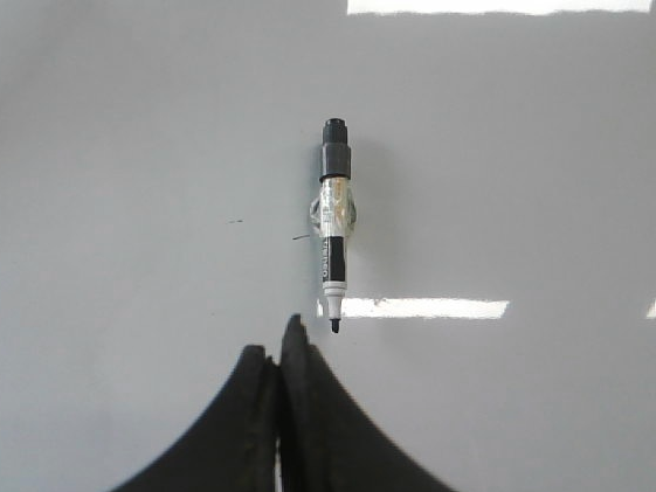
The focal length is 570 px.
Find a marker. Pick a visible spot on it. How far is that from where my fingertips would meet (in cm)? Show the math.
Where the fingertips would meet: pixel (280, 420), depth ~ 11.6 cm
Marker: pixel (333, 222), depth ~ 34.9 cm
Ahead = object depth - fingertip depth = 34.9 - 11.6 = 23.3 cm
Right of the fingertips ~ 3.2 cm
Down from the fingertips ~ -5.4 cm
Straight-line distance = sqrt(ahead**2 + right**2 + down**2) = sqrt(23.3**2 + 3.2**2 + (-5.4)**2) = 24.1 cm
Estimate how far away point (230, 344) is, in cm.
36.3
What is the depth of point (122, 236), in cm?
37.6
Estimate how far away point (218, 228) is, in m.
0.377
